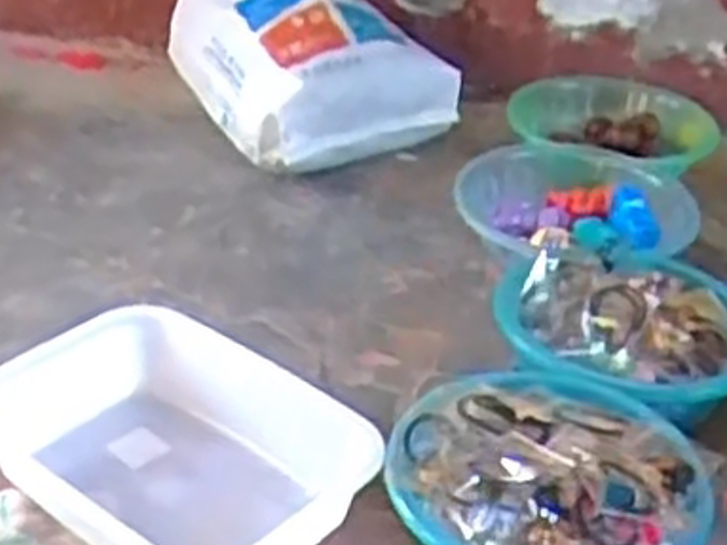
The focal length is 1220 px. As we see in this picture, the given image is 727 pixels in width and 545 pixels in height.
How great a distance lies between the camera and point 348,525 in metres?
0.90

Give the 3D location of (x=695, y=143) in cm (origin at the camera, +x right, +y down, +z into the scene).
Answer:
(42.2, -16.5, 157.3)

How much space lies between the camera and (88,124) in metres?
1.55

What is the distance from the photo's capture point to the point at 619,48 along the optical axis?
5.396 ft

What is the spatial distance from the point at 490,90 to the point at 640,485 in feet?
3.23

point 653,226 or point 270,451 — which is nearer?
point 270,451

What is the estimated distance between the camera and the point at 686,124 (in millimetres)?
1585

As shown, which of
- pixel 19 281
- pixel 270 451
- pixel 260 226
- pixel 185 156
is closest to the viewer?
pixel 270 451

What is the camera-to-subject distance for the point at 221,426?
3.359 feet

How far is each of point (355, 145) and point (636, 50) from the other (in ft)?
1.40

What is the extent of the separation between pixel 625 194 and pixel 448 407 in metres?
0.51

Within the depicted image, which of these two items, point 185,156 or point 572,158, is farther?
point 185,156

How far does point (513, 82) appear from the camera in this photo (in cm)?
174.4

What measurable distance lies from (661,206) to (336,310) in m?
0.39

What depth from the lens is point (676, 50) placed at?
1.64 metres

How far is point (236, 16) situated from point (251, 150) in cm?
19.5

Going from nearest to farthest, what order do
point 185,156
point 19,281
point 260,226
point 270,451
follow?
1. point 270,451
2. point 19,281
3. point 260,226
4. point 185,156

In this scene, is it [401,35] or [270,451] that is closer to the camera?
[270,451]

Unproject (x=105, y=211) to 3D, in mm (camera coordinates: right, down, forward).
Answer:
(-295, -69, 1372)

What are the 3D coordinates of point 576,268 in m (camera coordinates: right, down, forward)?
(0.189, -0.004, 1.101)

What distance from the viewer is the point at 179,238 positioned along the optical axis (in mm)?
1354

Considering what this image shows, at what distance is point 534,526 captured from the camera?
32.78 inches

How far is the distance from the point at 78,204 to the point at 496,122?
581 mm
